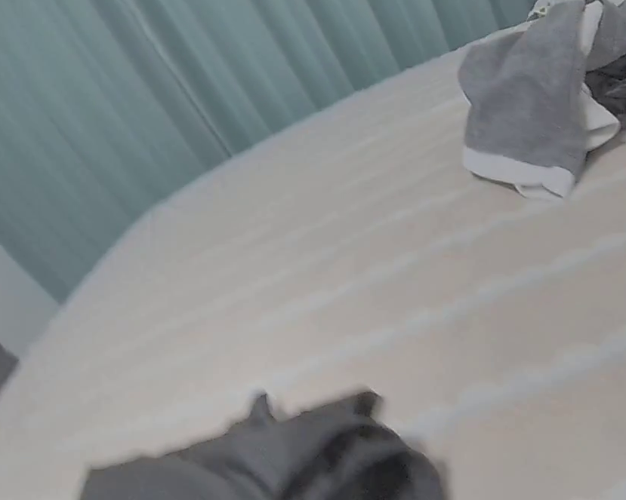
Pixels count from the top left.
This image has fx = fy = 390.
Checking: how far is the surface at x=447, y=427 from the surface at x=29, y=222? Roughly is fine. Looks like 2546 mm.
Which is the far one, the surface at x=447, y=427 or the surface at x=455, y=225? The more distant is the surface at x=455, y=225.
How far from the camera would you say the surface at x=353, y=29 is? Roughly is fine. Approximately 1413 mm.
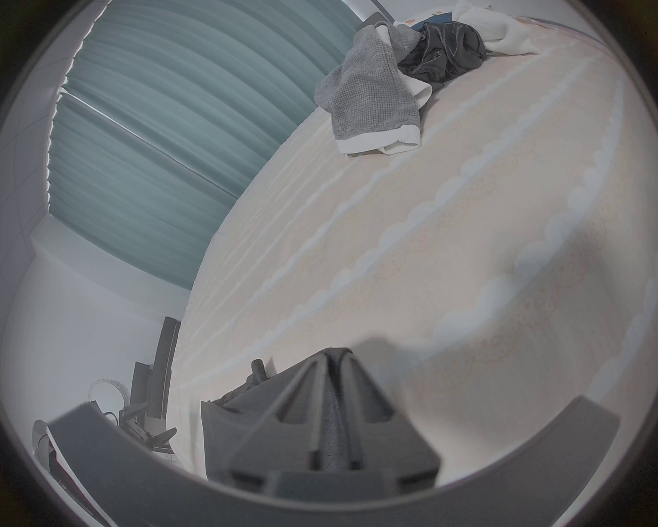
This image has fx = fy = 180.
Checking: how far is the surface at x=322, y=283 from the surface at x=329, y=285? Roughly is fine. Looks like 10 mm.
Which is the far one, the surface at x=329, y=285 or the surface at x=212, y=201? The more distant is the surface at x=212, y=201.
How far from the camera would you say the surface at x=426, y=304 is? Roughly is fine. Approximately 95 mm.
